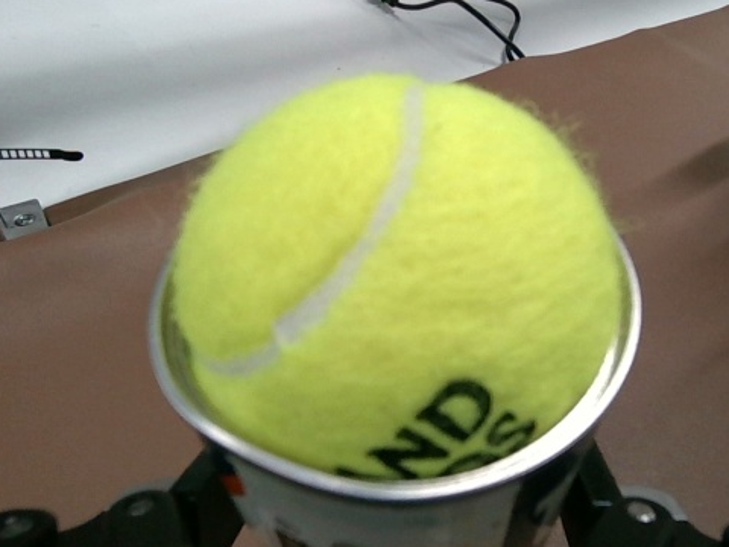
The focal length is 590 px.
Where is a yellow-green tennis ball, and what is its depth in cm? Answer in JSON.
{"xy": [395, 268], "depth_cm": 7.9}
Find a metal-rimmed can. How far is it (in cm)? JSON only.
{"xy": [459, 537], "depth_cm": 9.5}
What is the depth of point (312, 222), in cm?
8.1
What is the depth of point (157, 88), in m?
0.523
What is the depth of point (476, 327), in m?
0.081
